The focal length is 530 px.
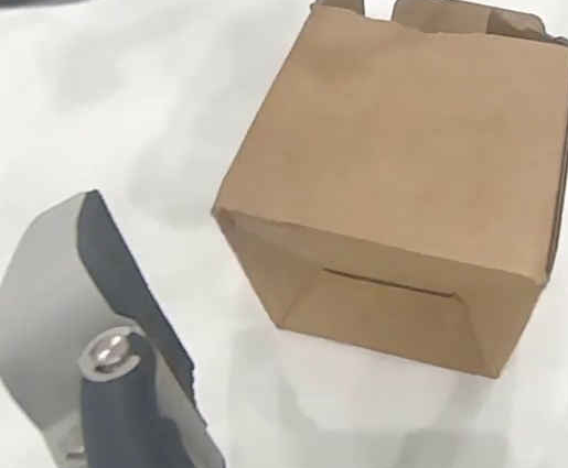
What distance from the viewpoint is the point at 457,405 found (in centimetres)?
17.1

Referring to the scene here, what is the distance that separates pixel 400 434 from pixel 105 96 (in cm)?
21.3

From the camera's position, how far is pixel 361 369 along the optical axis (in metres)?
0.184

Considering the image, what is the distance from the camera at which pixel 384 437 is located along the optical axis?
6.74 inches

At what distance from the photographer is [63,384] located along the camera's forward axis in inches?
3.60

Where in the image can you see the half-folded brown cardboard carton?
[399,170]

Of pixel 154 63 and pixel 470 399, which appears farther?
pixel 154 63

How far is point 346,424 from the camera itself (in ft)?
0.578

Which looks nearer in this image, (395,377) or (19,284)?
(19,284)

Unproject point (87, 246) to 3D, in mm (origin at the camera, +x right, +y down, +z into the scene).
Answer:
(-34, 2, 104)

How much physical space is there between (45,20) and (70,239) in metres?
0.267

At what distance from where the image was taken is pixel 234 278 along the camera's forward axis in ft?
0.701

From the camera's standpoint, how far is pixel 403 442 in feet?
0.555

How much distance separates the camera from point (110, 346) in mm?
91

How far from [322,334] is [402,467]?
0.050 m

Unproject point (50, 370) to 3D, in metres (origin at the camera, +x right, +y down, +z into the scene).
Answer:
(-0.035, 0.021, 0.091)

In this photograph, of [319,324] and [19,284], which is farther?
[319,324]

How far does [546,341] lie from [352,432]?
0.074m
